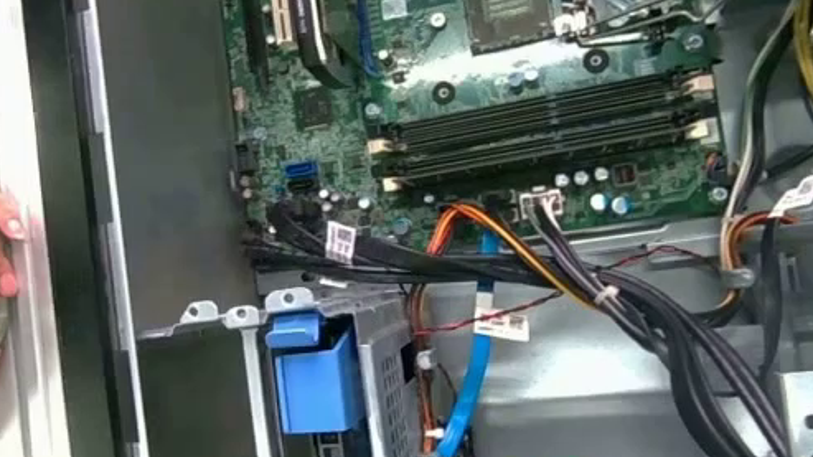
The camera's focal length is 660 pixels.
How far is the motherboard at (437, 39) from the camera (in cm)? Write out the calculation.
Actual size ~ 24.6 cm
Endpoints: (227, 55), (704, 19)
Apparent size = sqrt((704 - 227)**2 + (55 - 19)**2) = 478 px
Depth = focal length * actual size / apparent size = 660 * 24.6 / 478 = 34.0 cm
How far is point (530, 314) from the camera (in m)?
0.345
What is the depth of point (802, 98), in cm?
29.7
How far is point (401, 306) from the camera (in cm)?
28.7
